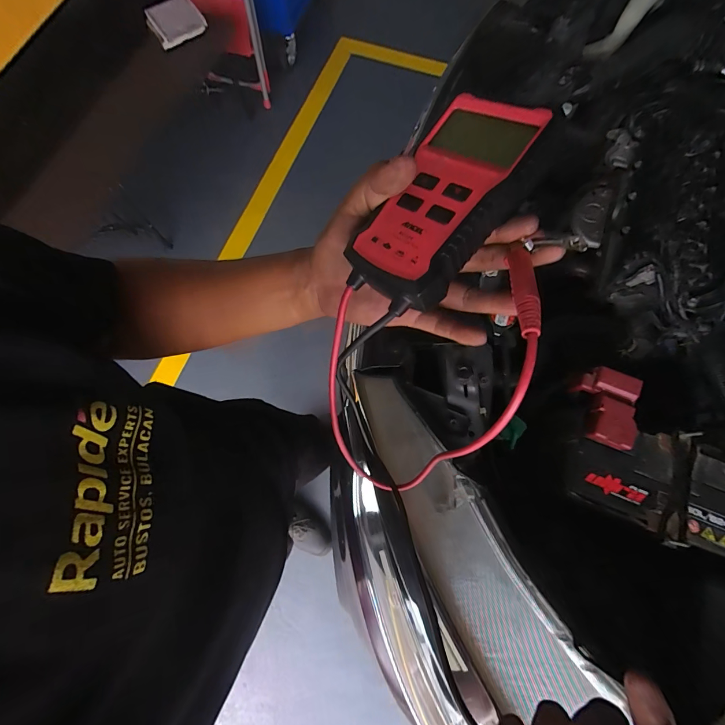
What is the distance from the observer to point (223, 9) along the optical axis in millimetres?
1465

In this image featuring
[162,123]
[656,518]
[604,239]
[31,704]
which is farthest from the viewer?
[162,123]

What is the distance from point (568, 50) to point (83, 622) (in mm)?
985

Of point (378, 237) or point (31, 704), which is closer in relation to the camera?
point (31, 704)

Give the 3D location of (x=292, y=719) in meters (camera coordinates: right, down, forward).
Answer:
(-0.229, 1.173, 1.134)

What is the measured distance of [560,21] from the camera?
0.620 m

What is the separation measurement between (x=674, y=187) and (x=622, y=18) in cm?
38.8

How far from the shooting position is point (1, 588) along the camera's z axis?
0.436ft

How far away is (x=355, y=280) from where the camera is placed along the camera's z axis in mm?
242

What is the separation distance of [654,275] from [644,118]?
39.8cm

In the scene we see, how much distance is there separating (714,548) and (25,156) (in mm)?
1971

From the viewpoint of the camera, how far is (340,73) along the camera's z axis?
1.730 m

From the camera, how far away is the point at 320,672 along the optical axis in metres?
1.168

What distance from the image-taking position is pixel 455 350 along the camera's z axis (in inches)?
18.50

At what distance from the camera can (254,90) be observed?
1743 millimetres

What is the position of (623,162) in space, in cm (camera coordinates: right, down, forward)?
(56.6, -43.3, 74.9)

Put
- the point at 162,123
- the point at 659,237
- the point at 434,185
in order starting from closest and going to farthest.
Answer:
the point at 434,185 → the point at 659,237 → the point at 162,123

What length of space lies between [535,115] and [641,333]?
0.595 meters

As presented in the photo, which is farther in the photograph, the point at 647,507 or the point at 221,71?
the point at 221,71

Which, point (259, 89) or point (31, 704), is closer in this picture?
point (31, 704)

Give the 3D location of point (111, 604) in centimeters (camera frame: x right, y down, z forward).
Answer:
(-12.4, 12.0, 17.1)

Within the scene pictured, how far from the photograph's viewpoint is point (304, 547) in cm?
121.8

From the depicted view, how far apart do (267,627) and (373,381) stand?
3.822 feet
